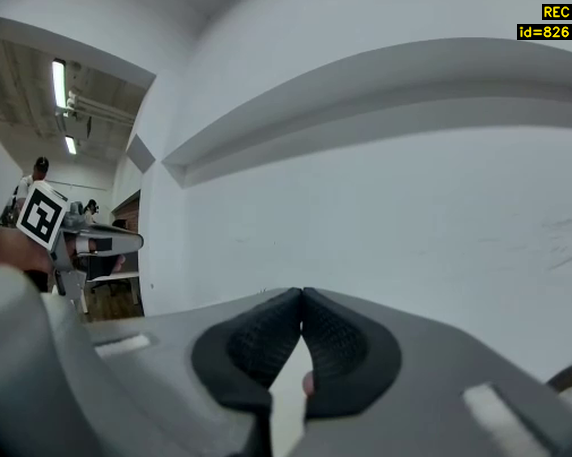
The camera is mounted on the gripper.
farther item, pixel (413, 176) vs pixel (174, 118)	pixel (174, 118)
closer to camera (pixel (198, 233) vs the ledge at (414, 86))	ledge at (414, 86)
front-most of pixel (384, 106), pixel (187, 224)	pixel (384, 106)
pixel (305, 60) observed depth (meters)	0.329
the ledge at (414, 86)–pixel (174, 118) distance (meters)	1.222
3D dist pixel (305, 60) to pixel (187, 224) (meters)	1.000
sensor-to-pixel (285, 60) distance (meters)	0.368
